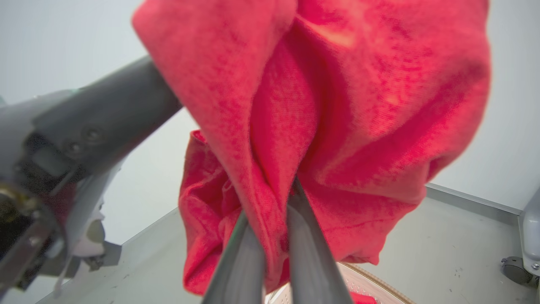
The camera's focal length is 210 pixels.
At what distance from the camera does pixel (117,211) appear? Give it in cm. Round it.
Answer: Approx. 63 cm.
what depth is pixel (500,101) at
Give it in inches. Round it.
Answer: Approx. 19 in.
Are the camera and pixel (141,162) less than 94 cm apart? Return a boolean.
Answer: True
